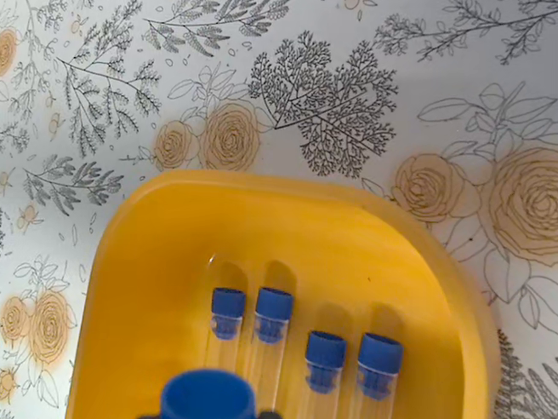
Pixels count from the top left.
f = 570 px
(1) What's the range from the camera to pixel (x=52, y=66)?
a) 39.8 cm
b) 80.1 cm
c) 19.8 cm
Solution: a
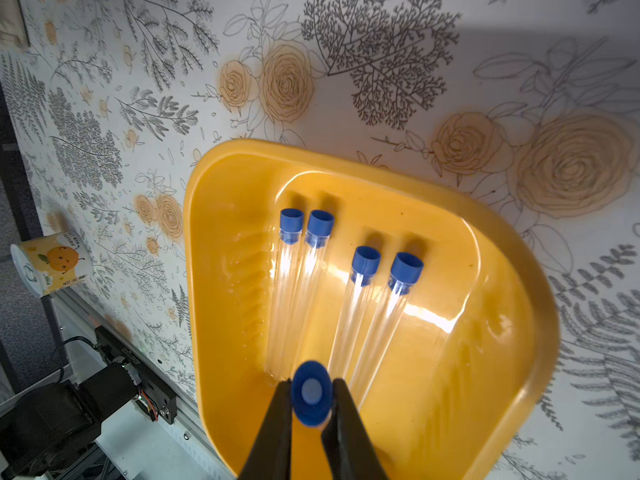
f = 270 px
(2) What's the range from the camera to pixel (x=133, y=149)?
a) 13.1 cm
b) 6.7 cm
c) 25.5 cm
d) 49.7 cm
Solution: c
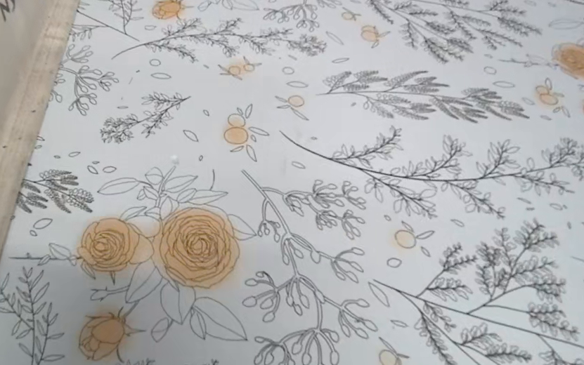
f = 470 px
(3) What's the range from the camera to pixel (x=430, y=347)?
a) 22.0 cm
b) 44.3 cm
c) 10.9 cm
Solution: a
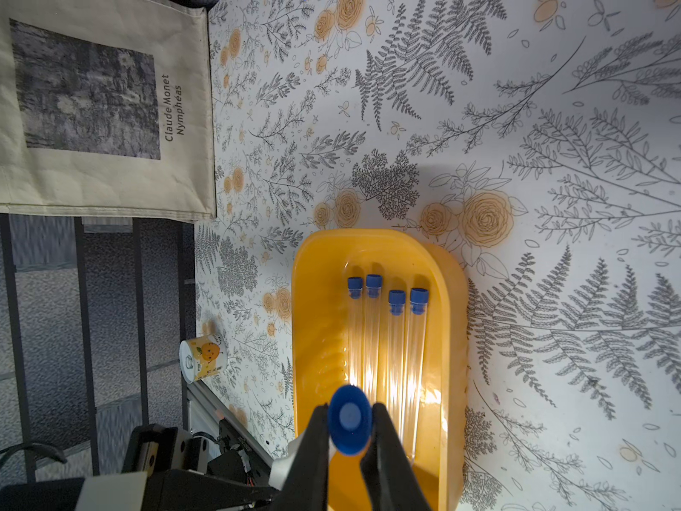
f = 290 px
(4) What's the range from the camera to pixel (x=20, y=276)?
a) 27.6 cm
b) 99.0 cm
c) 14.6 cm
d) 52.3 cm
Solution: d
